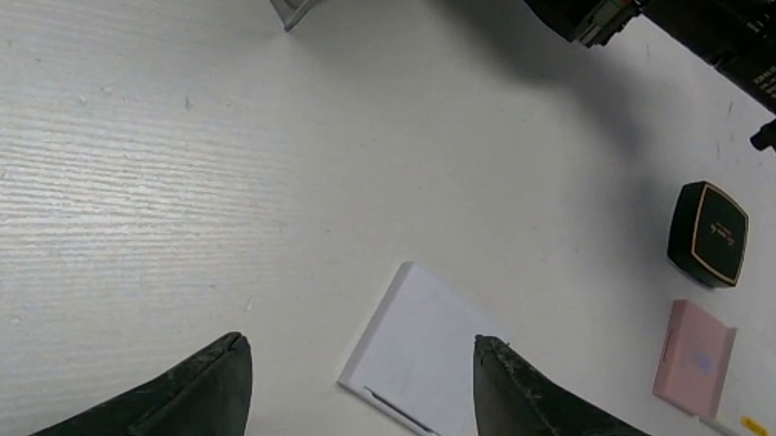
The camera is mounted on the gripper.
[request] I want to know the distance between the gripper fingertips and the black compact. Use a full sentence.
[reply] Measured from the fingertips, the black compact is 38.7 centimetres away.
